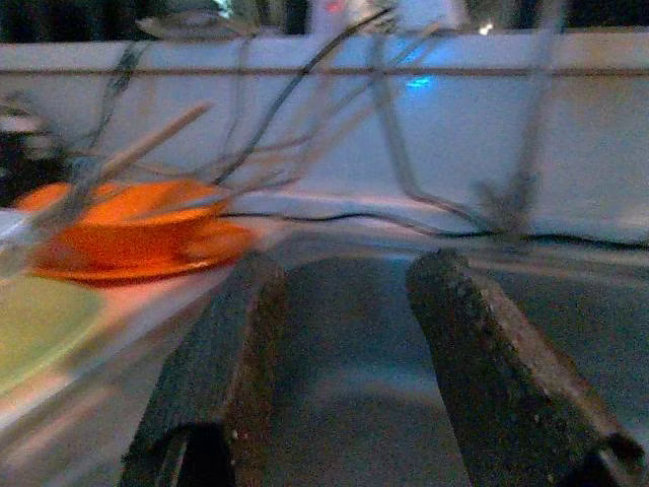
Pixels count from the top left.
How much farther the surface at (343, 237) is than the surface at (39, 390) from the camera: 27.8 centimetres.
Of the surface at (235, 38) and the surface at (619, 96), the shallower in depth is the surface at (619, 96).
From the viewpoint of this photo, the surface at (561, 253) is 44.6 centimetres away.
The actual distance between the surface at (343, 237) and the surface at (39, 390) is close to 33.5 centimetres.
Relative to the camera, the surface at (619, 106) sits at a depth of 42.3 centimetres.
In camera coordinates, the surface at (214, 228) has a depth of 41.3 centimetres.
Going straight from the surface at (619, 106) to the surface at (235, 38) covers 44.2 centimetres.
